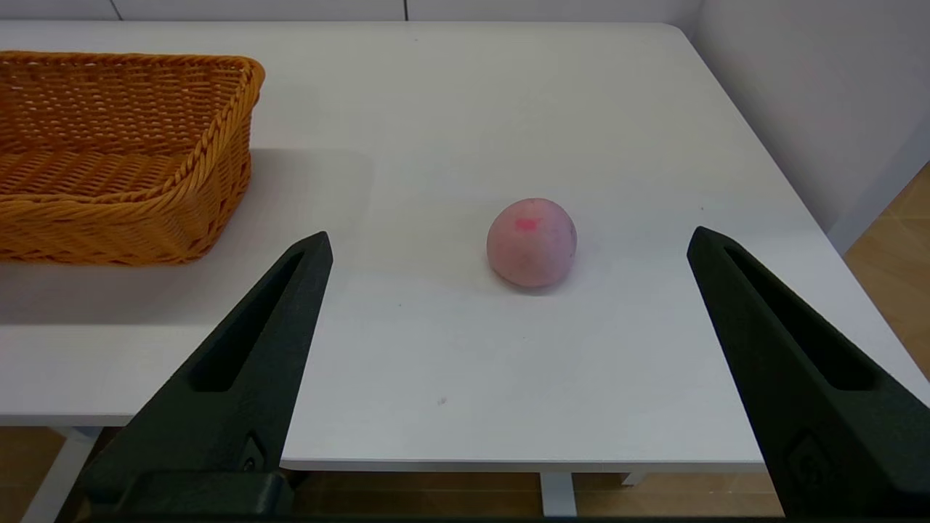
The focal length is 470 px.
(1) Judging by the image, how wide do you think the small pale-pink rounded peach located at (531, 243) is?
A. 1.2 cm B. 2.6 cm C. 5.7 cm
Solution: C.
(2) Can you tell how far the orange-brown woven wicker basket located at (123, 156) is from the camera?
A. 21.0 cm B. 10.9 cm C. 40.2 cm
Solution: C.
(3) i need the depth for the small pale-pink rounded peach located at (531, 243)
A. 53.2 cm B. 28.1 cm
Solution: B.
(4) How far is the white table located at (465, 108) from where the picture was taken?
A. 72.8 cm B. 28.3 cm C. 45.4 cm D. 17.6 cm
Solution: C.
